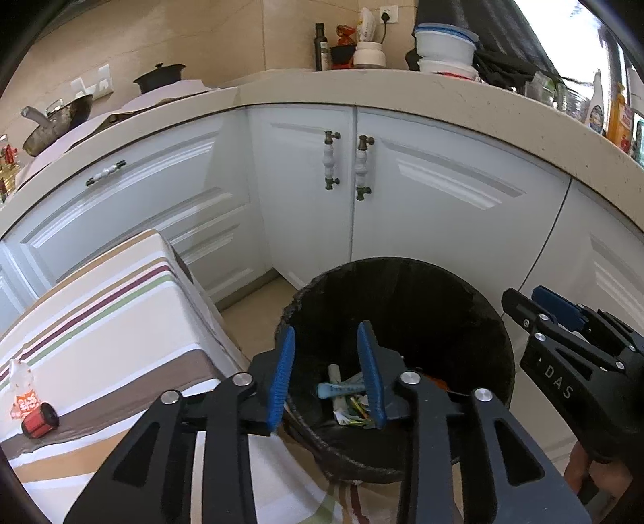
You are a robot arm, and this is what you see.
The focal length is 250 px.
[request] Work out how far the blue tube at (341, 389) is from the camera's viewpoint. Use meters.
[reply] 0.347 m
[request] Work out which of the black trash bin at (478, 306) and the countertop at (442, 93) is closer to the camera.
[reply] the countertop
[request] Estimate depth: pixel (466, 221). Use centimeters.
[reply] 31.1 cm
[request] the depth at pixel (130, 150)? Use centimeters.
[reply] 40.6 cm
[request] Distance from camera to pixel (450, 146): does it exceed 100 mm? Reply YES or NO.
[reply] YES
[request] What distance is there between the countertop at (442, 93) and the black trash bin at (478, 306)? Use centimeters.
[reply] 27.4 cm
